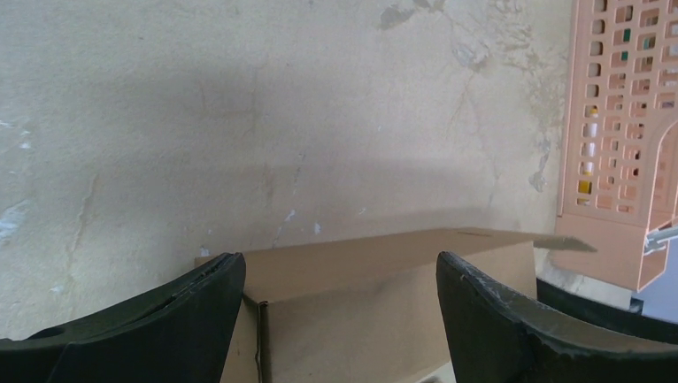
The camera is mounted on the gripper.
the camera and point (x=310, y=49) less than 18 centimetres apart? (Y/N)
N.
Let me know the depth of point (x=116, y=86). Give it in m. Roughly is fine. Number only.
0.18
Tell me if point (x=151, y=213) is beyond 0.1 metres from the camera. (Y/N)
Y.
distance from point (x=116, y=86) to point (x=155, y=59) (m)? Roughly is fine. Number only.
0.02
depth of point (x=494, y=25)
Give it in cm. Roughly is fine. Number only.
32
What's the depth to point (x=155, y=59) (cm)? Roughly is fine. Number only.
18
